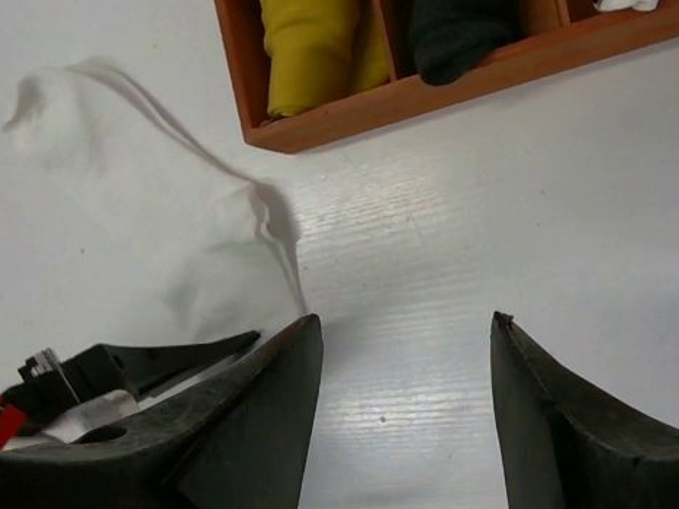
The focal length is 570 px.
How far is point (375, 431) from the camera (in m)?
0.34
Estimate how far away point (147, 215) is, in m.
0.38
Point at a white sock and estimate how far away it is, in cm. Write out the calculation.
Pixel: (184, 212)
Endpoints: (69, 66), (239, 331)
Apparent span = √((239 - 69)² + (331 - 66)²) = 315 px
True span ≈ 21.3 cm
Depth = focal length × true span / apparent span = 570 × 21.3 / 315 = 38.5 cm
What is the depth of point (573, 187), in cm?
29.8
